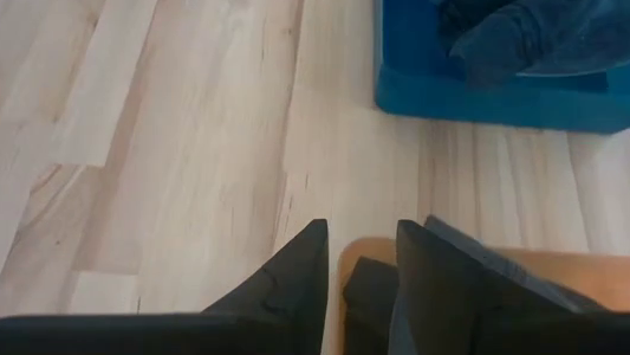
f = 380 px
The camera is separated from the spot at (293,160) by 317mm.
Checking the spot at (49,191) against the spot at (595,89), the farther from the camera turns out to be the spot at (595,89).
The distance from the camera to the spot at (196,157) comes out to 313mm.
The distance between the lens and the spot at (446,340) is 73mm.
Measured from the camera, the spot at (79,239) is 286mm away.
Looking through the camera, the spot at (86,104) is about 325mm away.
